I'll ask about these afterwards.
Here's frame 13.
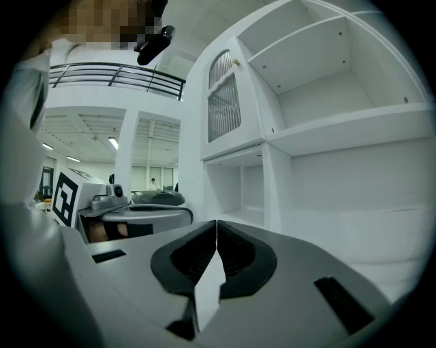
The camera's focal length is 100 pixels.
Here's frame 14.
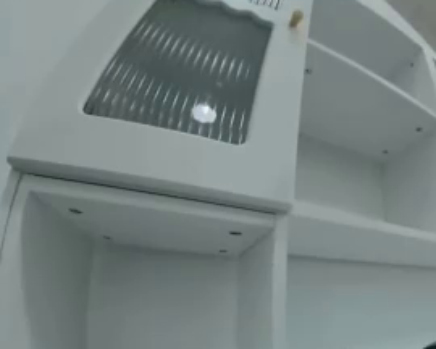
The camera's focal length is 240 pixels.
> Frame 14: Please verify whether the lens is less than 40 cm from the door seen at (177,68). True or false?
true
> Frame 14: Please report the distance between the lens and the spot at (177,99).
30.2 cm
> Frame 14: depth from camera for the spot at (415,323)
42.1 cm
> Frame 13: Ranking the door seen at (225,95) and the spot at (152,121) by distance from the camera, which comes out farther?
the spot at (152,121)
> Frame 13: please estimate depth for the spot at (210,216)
42.7 cm
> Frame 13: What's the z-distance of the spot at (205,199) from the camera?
42.5 cm
